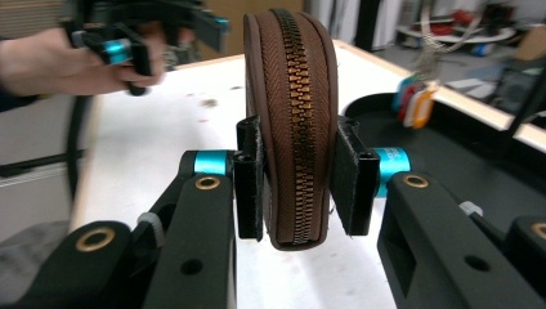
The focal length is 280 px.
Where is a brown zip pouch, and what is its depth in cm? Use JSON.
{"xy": [289, 46], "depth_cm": 9.4}
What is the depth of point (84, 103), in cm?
32.4
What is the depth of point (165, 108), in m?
0.441
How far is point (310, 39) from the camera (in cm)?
9.7
